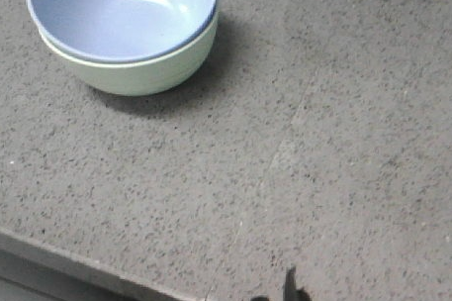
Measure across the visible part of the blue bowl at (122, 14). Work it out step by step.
True size ~ 12.1 cm
Opposite edges: (33, 18), (211, 18)
Size in pixels = 211 - 33 = 178 px
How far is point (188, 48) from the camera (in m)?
0.343
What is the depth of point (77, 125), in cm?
37.8
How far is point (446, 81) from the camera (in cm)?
40.3
